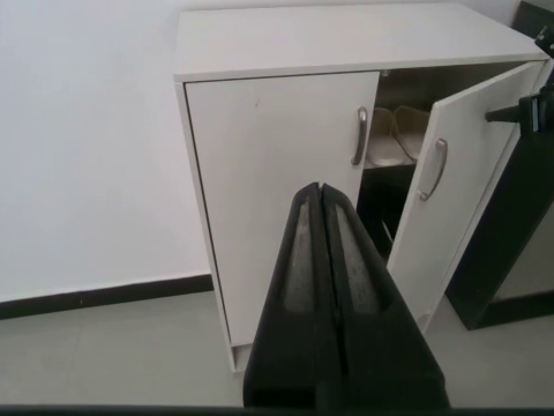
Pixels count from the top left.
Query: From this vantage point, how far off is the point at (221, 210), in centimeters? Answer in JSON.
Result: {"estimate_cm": 60.2}
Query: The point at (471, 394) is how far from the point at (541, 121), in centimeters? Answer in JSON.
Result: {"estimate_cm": 87.5}
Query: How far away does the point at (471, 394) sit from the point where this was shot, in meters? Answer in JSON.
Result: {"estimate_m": 1.013}
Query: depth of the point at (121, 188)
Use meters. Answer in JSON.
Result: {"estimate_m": 0.863}
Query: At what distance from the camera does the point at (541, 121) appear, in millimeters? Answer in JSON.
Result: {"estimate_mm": 445}
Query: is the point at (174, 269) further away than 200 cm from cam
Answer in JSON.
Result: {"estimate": false}
